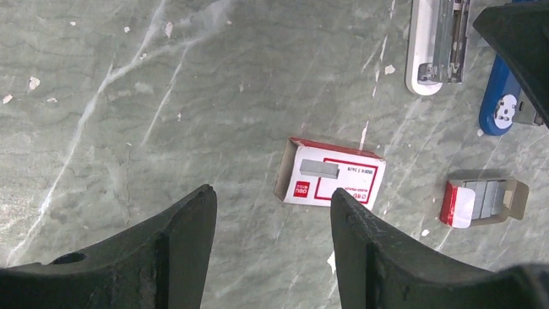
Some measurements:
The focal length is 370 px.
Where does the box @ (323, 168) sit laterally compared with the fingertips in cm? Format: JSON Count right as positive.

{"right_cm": 2.8}

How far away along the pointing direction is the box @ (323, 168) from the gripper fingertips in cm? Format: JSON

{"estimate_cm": 5.4}

